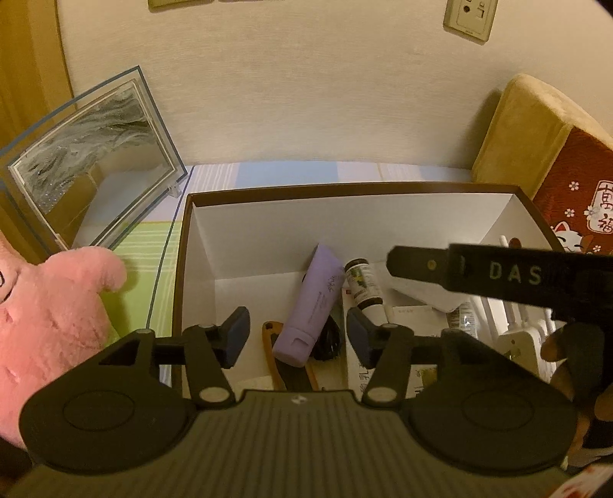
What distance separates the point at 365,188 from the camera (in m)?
0.219

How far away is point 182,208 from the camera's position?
1.125ft

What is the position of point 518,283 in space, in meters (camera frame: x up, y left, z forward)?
(-0.014, -0.078, 0.078)

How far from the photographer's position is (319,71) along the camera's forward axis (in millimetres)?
320

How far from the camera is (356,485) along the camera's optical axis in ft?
0.114

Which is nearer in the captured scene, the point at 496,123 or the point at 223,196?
the point at 223,196

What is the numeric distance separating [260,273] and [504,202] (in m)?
0.285

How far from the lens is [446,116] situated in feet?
1.248

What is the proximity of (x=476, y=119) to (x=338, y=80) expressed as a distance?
254 mm

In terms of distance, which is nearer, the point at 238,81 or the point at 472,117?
the point at 238,81

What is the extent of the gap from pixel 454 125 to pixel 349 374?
416 mm

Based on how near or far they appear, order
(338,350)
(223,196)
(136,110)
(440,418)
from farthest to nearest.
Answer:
1. (136,110)
2. (338,350)
3. (223,196)
4. (440,418)

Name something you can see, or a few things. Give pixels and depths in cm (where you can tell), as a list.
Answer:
- small brown bottle (364, 285): 23.9 cm
- framed glass panel (84, 161)
- cushion (536, 145)
- pink plush star (46, 317)
- brown-rimmed white box (268, 237): 24.4 cm
- lilac tube (314, 307): 22.5 cm

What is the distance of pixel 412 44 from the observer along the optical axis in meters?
0.290

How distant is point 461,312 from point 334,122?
0.983 feet

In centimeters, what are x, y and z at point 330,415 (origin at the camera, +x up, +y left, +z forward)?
(-3.7, -0.7, 5.3)

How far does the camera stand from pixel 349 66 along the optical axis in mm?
317

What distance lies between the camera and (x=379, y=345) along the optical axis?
0.313ft
